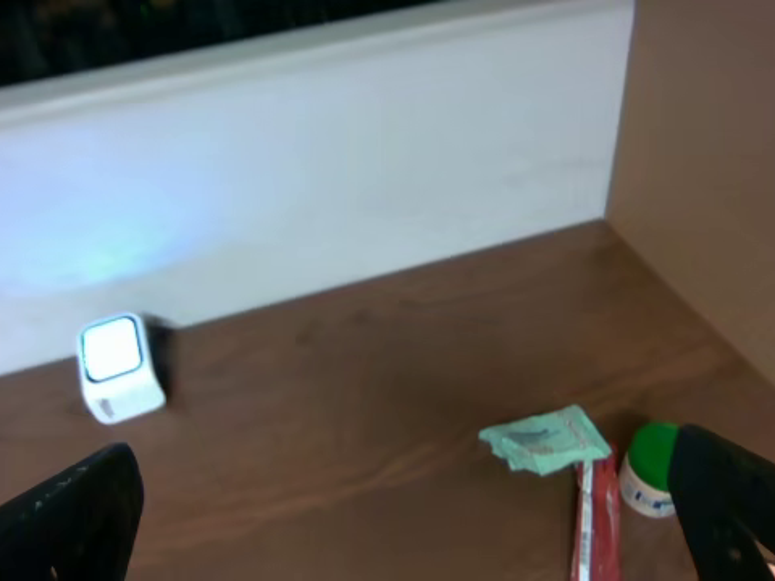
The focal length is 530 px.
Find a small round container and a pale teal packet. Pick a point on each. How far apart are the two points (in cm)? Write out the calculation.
Small round container: pixel (648, 459), depth: about 51.6 cm
Pale teal packet: pixel (551, 441), depth: about 59.9 cm
Difference in the image plane: about 7.2 cm
Depth difference = 59.9 - 51.6 = 8.3 cm
Straight-line distance = sqrt(difference in the image plane^2 + depth difference^2) = sqrt(7.2^2 + 8.3^2) = 11.0 cm
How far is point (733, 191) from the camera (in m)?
0.625
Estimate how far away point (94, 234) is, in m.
0.680
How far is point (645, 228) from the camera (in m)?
0.814
